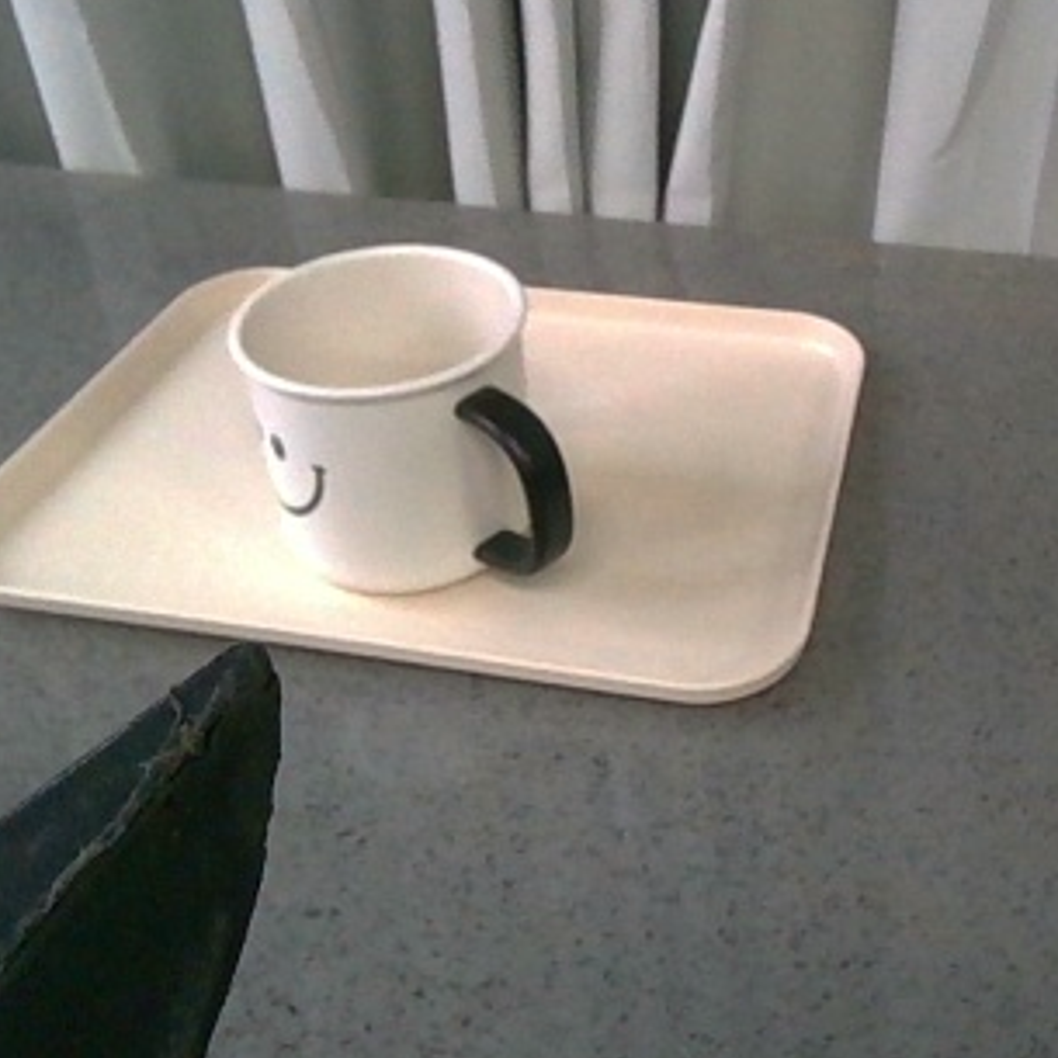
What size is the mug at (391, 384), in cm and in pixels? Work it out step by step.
Real size: about 12.1 cm
Edge pixels: (361, 252), (438, 583)
Apparent size = sqrt((438 - 361)^2 + (583 - 252)^2) = 340 px
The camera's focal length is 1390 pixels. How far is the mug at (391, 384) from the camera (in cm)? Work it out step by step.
Distance from the camera = focal length * real size / apparent size = 1390 * 12.1 / 340 = 49.5 cm
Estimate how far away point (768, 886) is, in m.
0.367
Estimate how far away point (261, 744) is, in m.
0.096
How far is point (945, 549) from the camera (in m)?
0.485
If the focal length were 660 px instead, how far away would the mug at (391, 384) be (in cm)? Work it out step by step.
Distance from the camera = focal length * real size / apparent size = 660 * 12.1 / 340 = 23.5 cm
